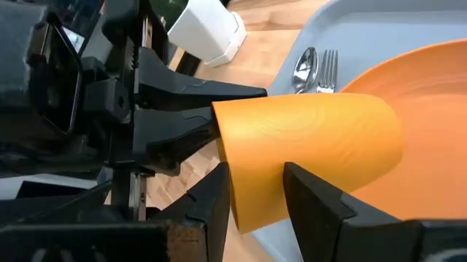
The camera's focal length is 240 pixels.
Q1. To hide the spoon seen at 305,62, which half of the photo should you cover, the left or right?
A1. right

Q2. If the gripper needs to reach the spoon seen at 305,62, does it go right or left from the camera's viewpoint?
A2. right

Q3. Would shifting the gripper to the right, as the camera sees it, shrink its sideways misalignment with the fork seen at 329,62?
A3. yes

